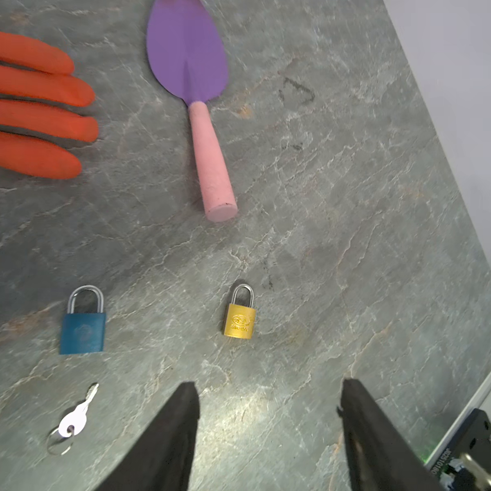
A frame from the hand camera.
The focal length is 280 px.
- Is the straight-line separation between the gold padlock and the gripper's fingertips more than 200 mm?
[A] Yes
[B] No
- [B]
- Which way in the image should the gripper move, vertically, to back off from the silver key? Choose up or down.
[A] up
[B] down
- [A]
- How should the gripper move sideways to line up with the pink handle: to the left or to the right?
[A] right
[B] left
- [B]
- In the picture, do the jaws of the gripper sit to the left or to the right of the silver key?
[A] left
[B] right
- [B]
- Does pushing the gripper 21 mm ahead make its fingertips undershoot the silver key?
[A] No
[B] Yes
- [B]
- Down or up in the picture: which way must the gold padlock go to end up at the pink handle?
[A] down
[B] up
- [B]
